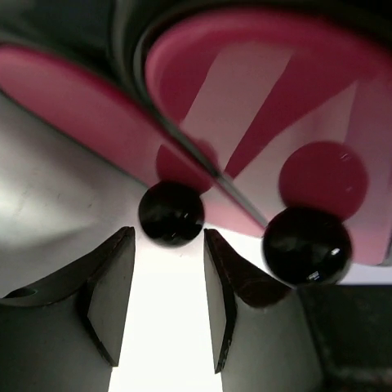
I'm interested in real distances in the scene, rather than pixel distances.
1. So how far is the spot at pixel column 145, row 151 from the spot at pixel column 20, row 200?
about 0.053 m
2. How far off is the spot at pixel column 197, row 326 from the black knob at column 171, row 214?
about 0.166 m
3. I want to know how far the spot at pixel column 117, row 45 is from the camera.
about 0.062 m
